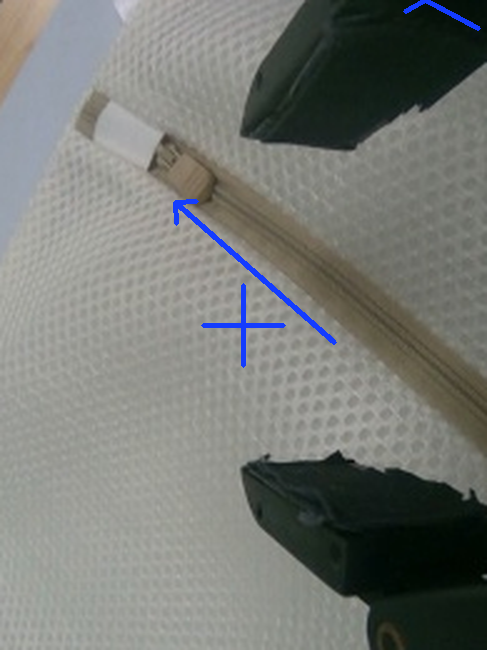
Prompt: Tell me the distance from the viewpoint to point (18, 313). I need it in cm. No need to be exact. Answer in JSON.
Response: {"estimate_cm": 18}

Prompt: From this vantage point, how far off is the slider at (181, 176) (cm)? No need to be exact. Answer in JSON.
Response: {"estimate_cm": 16}

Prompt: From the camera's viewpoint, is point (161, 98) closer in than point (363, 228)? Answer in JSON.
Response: {"estimate": false}

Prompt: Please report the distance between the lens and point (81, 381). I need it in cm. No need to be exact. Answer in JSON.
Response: {"estimate_cm": 17}

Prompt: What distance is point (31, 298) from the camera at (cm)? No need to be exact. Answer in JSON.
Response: {"estimate_cm": 18}

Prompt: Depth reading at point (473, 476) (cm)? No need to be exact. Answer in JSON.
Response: {"estimate_cm": 11}

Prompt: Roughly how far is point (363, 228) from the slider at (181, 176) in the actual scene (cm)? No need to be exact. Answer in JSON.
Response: {"estimate_cm": 6}

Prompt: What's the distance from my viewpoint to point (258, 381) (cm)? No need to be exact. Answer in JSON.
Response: {"estimate_cm": 14}

